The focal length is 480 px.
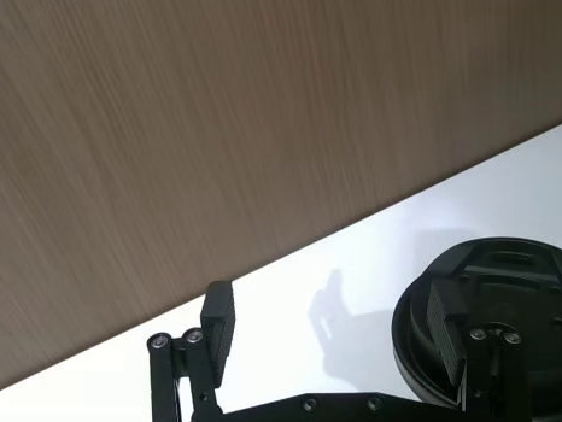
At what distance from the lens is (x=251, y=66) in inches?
14.05

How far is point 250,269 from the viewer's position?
42.8cm

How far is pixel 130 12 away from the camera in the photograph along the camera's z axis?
313 millimetres

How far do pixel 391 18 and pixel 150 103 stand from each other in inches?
8.09

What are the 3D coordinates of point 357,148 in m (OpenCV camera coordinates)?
(0.069, -0.056, 0.421)

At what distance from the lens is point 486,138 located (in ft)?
1.559

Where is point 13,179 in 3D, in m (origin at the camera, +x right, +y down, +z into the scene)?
(-0.178, -0.021, 0.327)

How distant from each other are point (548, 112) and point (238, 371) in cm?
42.0

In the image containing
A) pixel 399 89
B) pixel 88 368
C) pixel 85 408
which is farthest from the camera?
pixel 399 89

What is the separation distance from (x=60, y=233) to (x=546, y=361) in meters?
0.320

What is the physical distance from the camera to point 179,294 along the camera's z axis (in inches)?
16.13

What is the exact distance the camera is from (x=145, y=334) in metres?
0.393

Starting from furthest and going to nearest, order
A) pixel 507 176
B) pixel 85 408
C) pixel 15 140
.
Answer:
1. pixel 507 176
2. pixel 85 408
3. pixel 15 140

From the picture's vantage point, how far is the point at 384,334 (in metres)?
0.320

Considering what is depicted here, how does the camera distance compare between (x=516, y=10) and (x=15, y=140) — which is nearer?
(x=15, y=140)

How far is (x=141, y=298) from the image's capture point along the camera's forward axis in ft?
1.305

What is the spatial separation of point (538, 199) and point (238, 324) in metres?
0.277

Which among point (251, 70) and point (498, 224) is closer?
point (251, 70)

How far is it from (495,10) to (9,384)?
51.6cm

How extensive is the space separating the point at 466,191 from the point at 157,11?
12.09 inches

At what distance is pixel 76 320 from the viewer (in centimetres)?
38.4

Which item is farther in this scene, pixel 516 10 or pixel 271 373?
pixel 516 10

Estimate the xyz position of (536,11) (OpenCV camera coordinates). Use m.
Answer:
(0.245, -0.192, 0.433)
